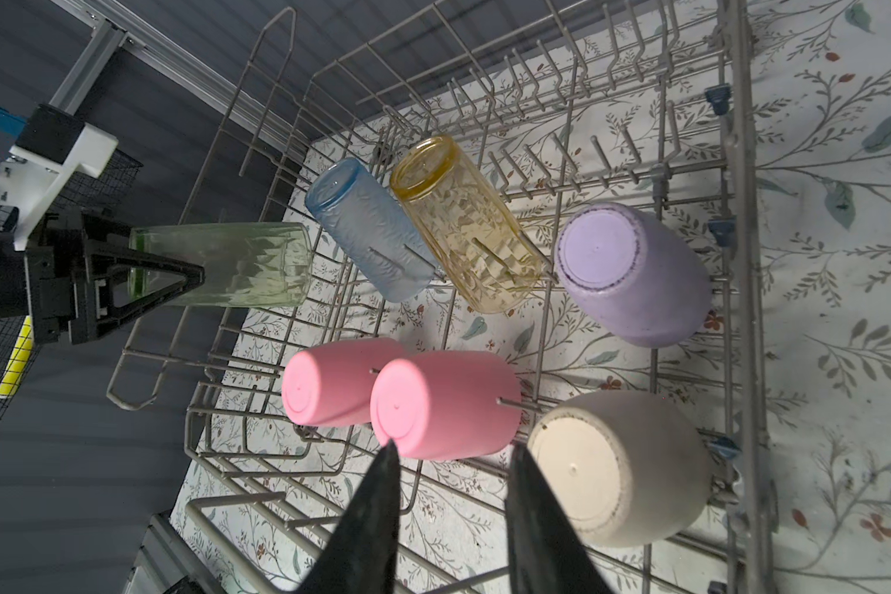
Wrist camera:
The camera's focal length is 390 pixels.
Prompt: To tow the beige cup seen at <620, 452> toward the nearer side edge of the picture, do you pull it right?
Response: Yes.

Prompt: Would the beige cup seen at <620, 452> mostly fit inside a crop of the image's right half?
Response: Yes.

